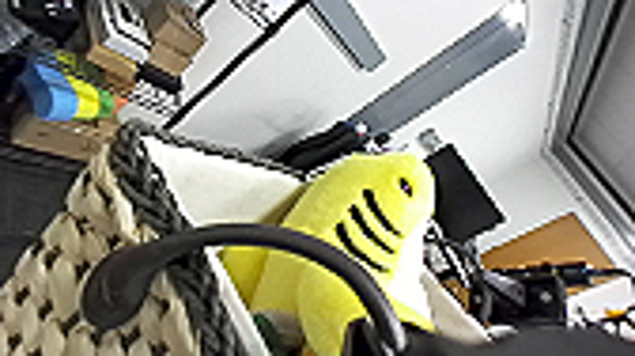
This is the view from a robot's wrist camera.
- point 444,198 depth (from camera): 215 centimeters
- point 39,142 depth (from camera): 105 centimeters
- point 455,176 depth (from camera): 212 centimeters
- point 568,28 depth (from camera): 211 centimeters
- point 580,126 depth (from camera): 383 centimeters
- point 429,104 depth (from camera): 232 centimeters
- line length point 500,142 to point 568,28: 142 centimeters
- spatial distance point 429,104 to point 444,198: 67 centimeters
